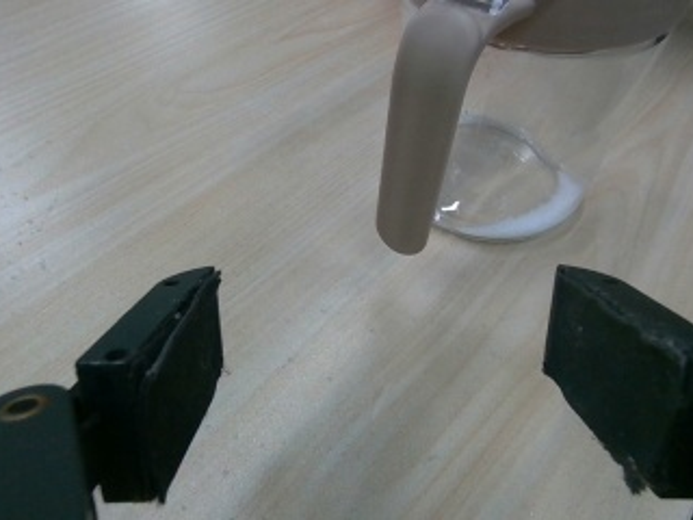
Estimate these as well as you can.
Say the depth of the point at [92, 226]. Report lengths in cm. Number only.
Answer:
18.4
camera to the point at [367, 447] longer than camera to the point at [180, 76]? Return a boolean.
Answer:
False
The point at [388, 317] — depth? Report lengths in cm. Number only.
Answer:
15.9
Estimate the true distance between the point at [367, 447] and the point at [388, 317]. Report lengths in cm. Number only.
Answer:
4.4
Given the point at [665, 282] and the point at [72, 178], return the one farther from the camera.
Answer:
point at [72, 178]
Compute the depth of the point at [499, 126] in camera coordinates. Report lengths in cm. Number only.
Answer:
22.2
